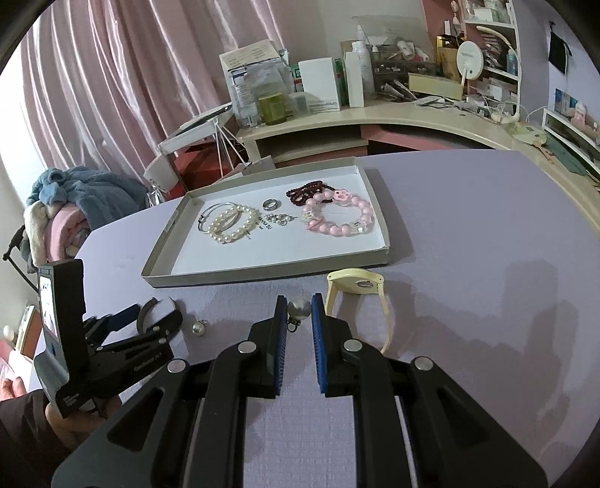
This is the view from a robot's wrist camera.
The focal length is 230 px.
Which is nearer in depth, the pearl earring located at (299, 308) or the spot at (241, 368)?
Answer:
The spot at (241, 368) is the nearer one.
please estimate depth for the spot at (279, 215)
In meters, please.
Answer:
Estimated at 0.301 meters.
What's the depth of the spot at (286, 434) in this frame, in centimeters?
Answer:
It's roughly 13.0 centimeters from the lens.
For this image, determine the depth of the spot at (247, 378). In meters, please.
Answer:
0.067 meters.
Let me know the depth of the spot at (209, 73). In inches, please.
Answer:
The camera is 28.8 inches from the spot at (209, 73).
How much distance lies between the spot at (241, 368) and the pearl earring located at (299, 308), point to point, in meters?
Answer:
Estimated: 0.060 meters.
